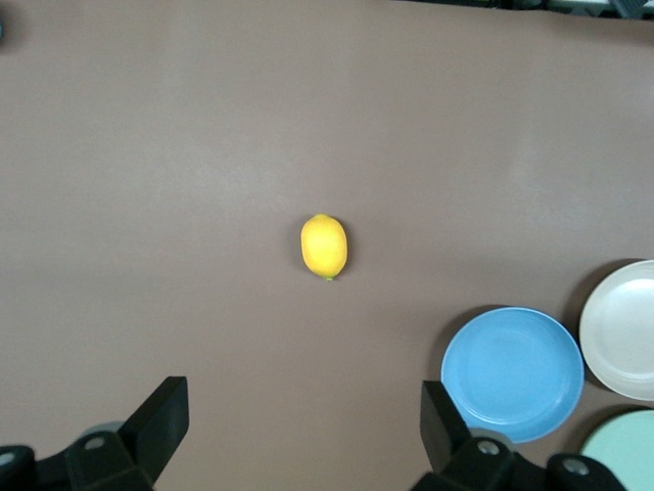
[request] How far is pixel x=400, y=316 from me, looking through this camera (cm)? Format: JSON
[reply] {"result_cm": 57.8}
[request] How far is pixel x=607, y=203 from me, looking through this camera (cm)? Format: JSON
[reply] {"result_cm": 55.0}
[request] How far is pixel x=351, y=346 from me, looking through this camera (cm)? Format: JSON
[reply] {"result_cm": 58.5}
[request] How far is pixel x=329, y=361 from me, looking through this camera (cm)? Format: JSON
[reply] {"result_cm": 58.8}
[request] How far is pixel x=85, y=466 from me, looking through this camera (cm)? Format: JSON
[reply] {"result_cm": 9.4}
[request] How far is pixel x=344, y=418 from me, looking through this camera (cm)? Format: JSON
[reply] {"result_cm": 59.1}
